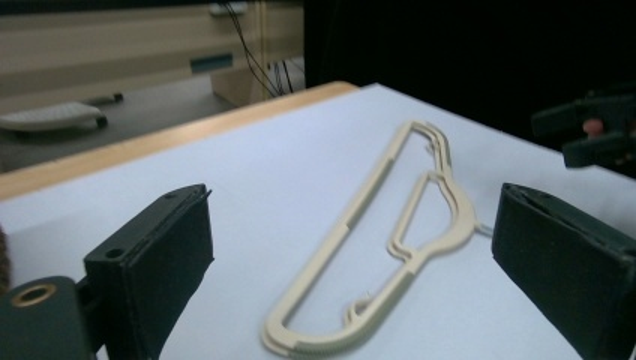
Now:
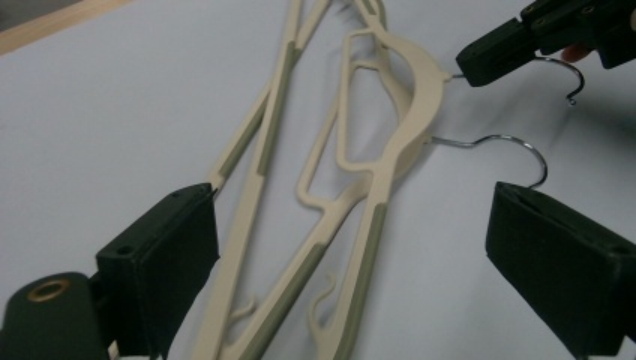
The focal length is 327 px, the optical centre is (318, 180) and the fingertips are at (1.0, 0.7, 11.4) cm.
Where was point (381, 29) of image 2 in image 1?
[447, 166]
